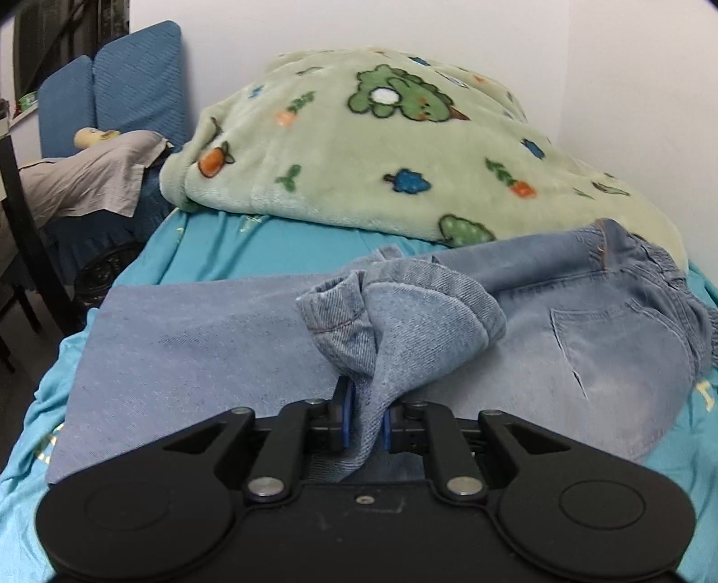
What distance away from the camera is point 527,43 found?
2.456ft

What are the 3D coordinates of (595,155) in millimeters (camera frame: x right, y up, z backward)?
(692, 414, -754)

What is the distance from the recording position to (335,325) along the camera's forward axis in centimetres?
14.0

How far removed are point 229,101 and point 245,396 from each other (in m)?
0.633

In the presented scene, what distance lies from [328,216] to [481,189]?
202 mm

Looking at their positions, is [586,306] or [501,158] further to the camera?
[501,158]

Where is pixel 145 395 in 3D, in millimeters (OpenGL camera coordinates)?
(-140, -65, -179)

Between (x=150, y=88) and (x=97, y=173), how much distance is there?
1.374 ft

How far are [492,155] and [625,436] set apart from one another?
1.330 ft

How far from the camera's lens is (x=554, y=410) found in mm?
161

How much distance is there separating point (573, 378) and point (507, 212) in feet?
0.877

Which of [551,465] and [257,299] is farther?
[257,299]

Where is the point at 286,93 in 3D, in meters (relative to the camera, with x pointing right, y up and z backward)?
(-0.123, 0.333, -0.486)

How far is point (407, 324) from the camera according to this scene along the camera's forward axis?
0.437ft

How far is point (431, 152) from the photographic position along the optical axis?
426mm

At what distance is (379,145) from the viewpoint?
1.417 feet

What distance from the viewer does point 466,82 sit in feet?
2.338

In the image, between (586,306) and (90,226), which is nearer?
(586,306)

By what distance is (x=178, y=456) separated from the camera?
63 mm

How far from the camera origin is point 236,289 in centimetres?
27.8

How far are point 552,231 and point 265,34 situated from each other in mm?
945

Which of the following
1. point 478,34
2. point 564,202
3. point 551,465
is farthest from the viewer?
point 478,34

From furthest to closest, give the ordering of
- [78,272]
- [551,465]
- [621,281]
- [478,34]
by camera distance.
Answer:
[478,34]
[78,272]
[621,281]
[551,465]
